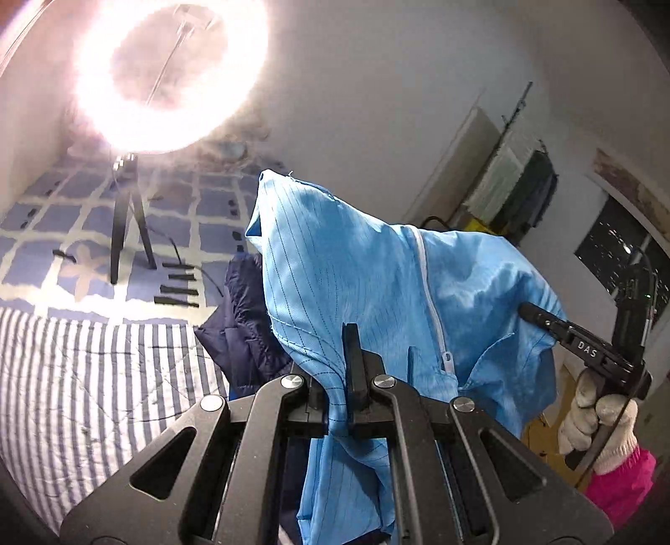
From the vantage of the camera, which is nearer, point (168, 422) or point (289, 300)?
point (289, 300)

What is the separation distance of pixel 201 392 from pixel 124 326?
0.503 ft

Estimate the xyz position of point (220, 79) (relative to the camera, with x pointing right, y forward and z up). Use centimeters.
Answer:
(-14.3, 23.2, 23.5)

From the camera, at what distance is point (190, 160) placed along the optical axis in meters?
0.69

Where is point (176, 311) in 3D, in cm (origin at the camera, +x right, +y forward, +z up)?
(-25.4, 35.1, -6.9)

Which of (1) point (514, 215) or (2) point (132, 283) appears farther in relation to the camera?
(1) point (514, 215)

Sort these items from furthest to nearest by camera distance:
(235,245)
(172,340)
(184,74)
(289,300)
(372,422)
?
1. (235,245)
2. (172,340)
3. (184,74)
4. (289,300)
5. (372,422)

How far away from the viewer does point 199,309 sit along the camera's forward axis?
14.85 inches

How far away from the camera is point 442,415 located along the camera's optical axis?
0.06m

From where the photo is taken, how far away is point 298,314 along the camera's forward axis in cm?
9.4

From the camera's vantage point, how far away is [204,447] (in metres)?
0.04

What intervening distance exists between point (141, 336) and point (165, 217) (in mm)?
330

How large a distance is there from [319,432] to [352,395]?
0.051 feet

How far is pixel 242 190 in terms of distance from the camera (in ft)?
2.54

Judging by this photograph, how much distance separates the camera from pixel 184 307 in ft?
1.20

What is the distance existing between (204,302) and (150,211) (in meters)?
0.31

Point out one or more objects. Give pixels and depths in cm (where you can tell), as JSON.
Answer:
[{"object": "striped bed cover", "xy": [84, 377]}, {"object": "dark navy jacket", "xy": [247, 331], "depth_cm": 20.7}, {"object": "tripod", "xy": [163, 71]}, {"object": "checked blanket", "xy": [50, 235]}, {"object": "white zip", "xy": [424, 275]}, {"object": "large light-blue zip-front garment", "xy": [377, 294]}]

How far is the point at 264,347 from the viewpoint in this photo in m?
0.20
